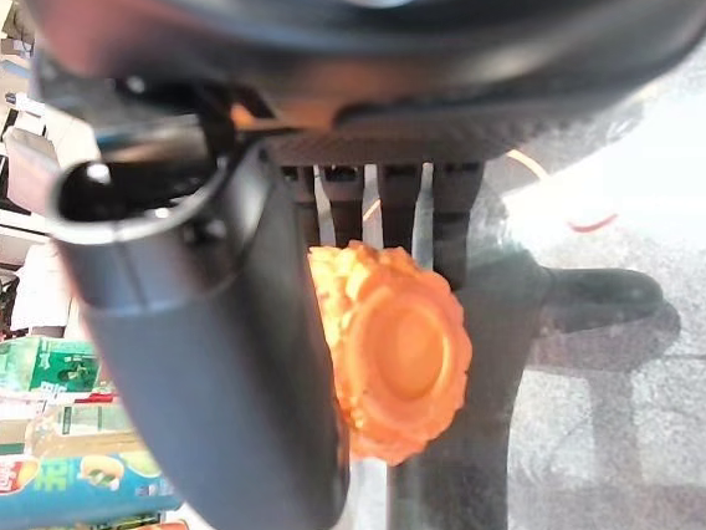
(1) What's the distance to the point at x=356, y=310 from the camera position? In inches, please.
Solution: About 4.5 inches from the camera.
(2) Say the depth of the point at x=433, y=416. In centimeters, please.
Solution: The depth is 11.9 centimeters.
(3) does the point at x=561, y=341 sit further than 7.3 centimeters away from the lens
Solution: yep
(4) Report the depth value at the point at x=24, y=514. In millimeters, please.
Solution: I'd estimate 297 millimeters.
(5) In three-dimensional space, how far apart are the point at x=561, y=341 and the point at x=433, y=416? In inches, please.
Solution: Just about 3.3 inches.
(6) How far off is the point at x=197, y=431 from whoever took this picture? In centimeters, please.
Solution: I'd estimate 6.4 centimeters.
